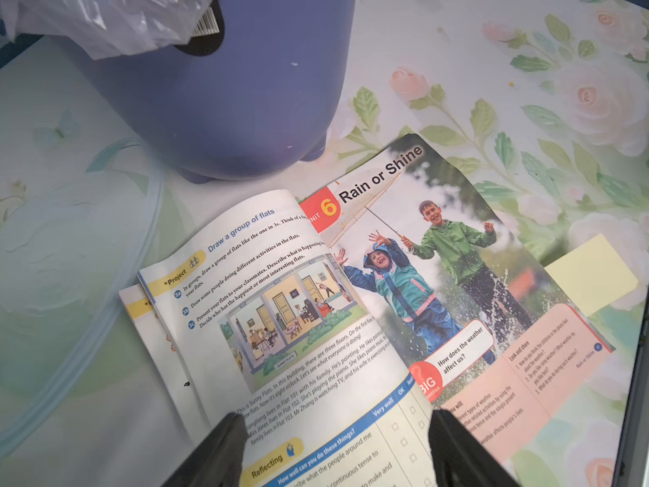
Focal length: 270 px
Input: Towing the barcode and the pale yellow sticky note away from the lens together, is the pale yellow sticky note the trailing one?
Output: no
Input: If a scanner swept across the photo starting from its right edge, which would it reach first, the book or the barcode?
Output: the book
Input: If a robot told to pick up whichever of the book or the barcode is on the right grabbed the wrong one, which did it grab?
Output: the barcode
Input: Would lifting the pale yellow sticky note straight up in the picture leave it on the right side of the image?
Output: yes
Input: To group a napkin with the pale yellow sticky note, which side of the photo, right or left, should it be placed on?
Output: right
